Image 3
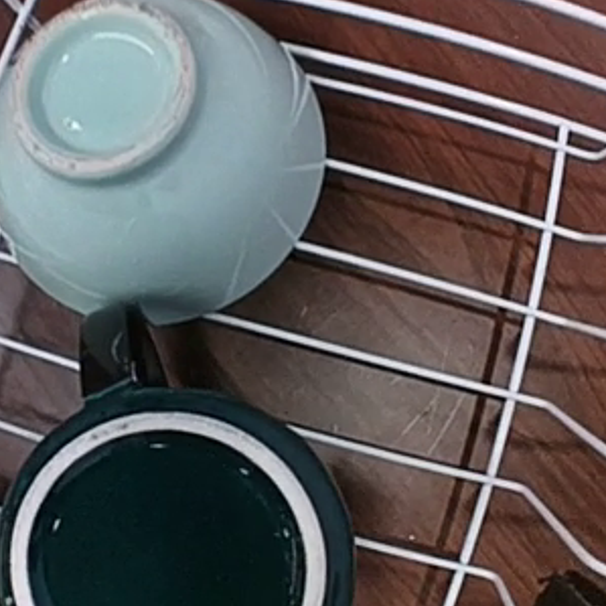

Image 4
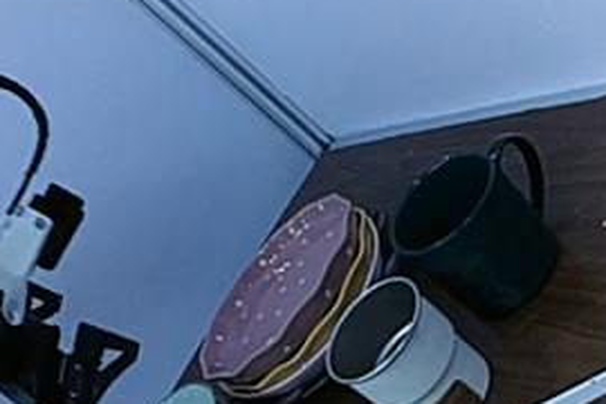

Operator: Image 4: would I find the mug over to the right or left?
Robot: Right.
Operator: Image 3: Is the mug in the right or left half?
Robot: Left.
